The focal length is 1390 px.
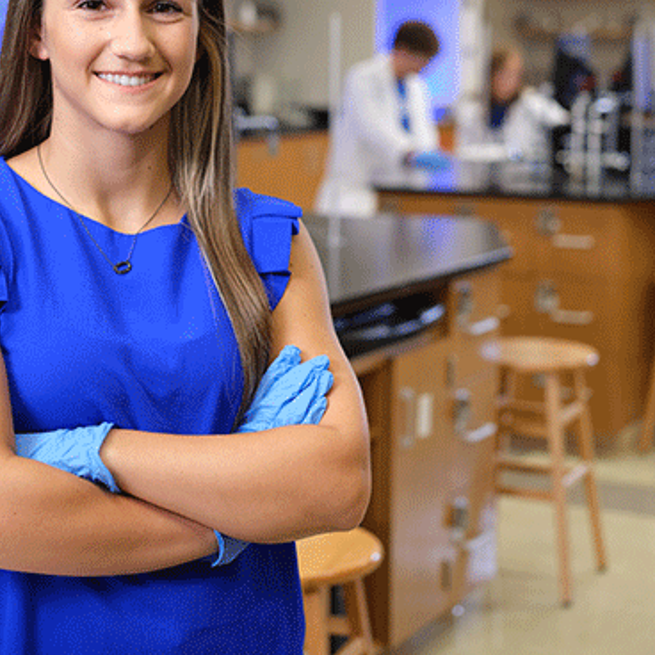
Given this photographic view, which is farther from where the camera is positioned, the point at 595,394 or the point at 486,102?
the point at 486,102

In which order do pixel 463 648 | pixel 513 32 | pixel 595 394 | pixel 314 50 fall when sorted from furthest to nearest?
pixel 513 32
pixel 314 50
pixel 595 394
pixel 463 648

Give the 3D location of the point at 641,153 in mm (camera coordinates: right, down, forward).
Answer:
(1386, -765, 6059)

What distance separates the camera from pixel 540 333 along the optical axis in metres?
5.25

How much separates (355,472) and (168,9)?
1.62ft

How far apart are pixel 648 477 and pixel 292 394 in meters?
3.84

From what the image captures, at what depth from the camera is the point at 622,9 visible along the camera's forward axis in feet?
38.6

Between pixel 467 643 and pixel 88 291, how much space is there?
247cm

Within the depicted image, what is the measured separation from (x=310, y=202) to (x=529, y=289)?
341 centimetres

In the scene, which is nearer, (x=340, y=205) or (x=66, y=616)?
(x=66, y=616)

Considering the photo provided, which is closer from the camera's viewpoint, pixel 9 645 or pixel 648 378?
pixel 9 645

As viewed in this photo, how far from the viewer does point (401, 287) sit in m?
3.05

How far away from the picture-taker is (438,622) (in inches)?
146

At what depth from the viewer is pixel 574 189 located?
524 cm

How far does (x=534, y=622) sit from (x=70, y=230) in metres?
2.64

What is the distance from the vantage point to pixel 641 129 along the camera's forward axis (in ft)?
19.9

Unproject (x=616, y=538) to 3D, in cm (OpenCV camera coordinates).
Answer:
(90, 66, 435)

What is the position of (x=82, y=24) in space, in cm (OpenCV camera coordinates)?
(-23, -29, 131)

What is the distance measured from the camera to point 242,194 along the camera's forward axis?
1493mm

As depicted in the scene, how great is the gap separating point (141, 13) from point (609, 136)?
4.98m

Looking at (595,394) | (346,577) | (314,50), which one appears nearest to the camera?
(346,577)

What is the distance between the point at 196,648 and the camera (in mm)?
1325

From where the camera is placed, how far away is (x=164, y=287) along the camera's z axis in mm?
1354
